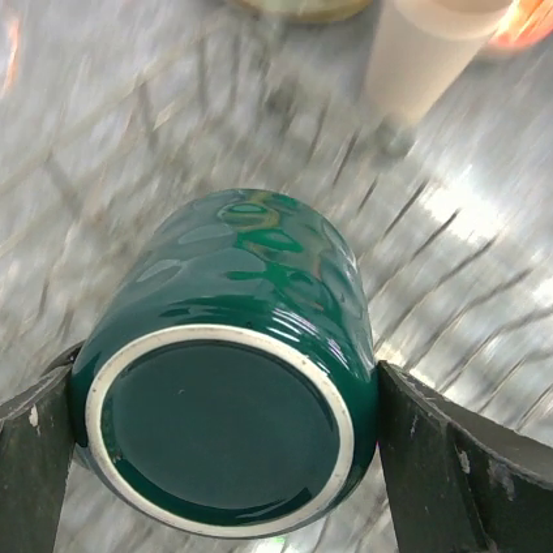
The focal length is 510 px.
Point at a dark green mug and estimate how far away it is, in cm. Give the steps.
Pixel: (224, 384)
Opposite edges: (117, 292), (374, 452)
Apparent size = √((374 - 117)² + (452 - 292)²) = 303 px
Real size ≈ 7.6 cm
Depth = focal length × real size / apparent size = 510 × 7.6 / 303 = 12.8 cm
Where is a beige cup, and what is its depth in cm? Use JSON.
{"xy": [428, 39], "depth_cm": 34.2}
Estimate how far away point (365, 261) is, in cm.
42.4
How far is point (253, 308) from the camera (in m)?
0.114
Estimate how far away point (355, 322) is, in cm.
13.4
